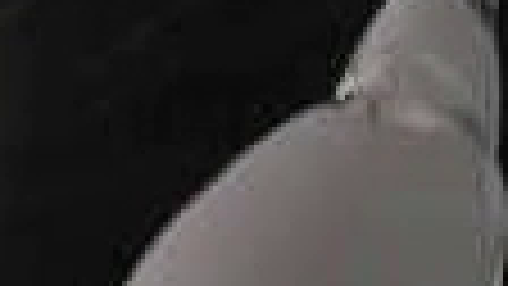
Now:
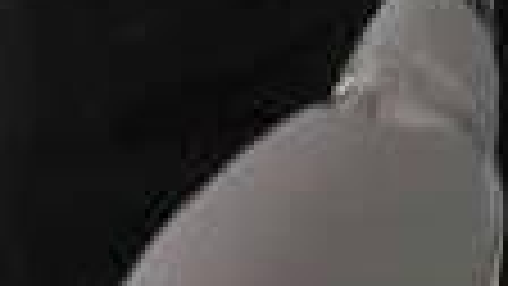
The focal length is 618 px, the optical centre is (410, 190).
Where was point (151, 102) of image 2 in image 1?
[154, 104]
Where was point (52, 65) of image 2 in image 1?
[54, 68]
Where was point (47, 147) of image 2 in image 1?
[50, 150]
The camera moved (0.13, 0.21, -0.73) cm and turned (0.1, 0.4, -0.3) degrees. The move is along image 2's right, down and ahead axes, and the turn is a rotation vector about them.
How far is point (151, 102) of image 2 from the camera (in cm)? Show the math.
In image 1: (154, 104)
Lens distortion: too large to triangulate
Estimated depth ≈ 88.5 cm
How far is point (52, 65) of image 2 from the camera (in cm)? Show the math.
In image 1: (54, 68)
Lens distortion: too large to triangulate
Estimated depth ≈ 103.0 cm
